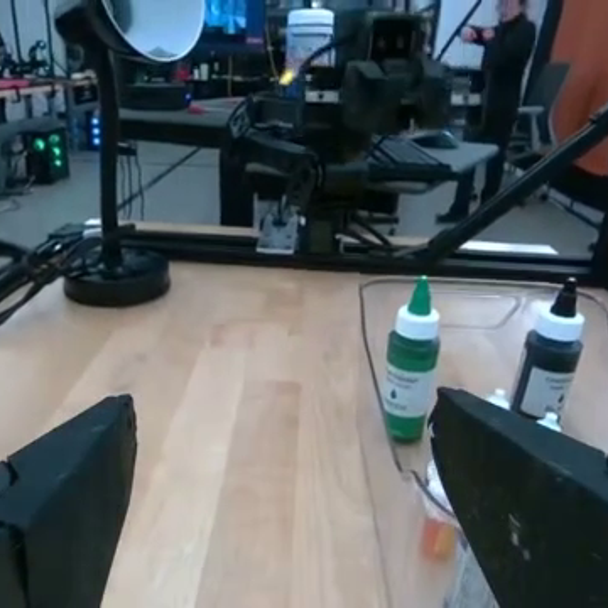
Distance of the green bottle from the lens (inches)? -> 14.6in
Find the true width of the green bottle. (Unit: inches) -> 1.3in
how big is the green bottle lengthwise
(Unit: inches) -> 4.7in
